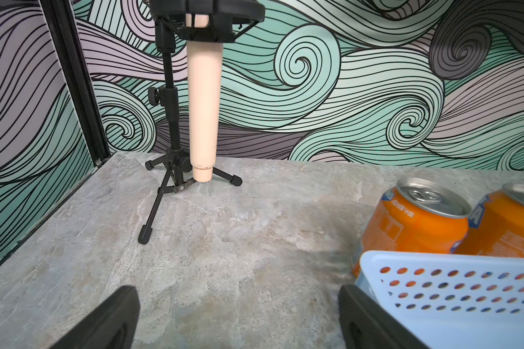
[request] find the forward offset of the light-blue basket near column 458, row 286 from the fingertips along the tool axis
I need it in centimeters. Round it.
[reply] The light-blue basket near column 458, row 286: 6 cm.
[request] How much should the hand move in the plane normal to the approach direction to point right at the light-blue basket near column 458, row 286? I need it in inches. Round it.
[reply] The gripper should go 8 in right and 3 in down.
